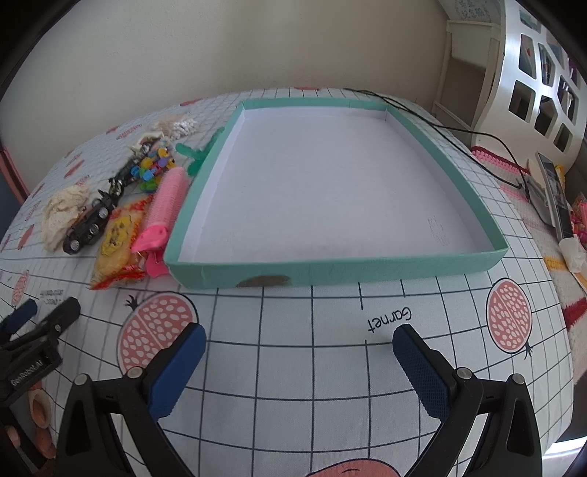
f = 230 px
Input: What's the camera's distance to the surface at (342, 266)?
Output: 118 millimetres
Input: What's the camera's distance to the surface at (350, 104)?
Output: 281 millimetres
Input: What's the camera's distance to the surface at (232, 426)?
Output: 88 millimetres
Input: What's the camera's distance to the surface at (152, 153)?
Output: 178 millimetres
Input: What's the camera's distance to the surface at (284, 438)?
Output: 85 millimetres
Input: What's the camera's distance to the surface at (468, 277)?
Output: 133 millimetres
